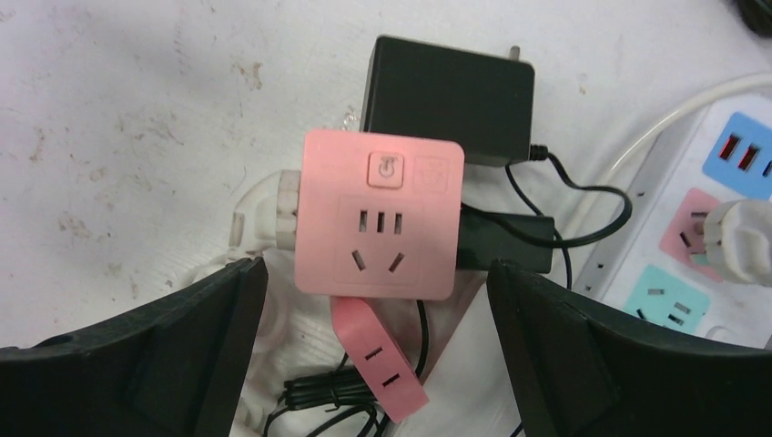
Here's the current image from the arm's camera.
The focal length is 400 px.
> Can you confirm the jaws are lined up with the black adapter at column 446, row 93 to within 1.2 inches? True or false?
false
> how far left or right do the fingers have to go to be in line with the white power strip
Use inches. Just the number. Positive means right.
5
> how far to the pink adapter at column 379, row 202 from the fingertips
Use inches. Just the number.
1
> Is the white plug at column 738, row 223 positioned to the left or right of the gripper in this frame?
right
